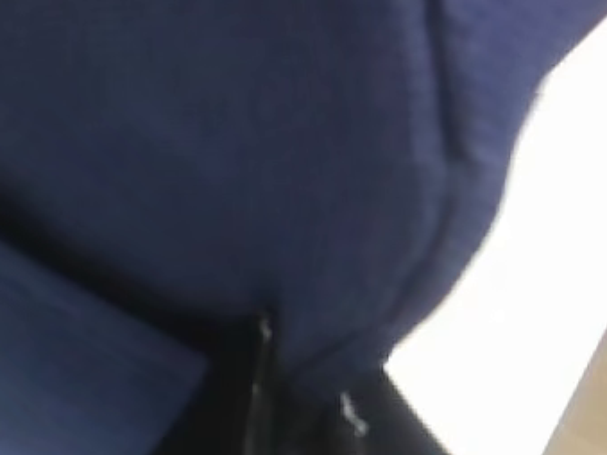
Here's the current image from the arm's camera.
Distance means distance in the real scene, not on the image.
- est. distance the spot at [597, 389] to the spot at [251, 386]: 176 centimetres
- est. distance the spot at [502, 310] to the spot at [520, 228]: 3 centimetres
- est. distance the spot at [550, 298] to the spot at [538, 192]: 4 centimetres
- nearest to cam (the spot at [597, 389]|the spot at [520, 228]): the spot at [520, 228]
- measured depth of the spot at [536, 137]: 33 centimetres
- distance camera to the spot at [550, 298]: 30 centimetres
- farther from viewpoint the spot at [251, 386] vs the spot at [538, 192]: the spot at [538, 192]
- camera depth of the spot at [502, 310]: 29 centimetres
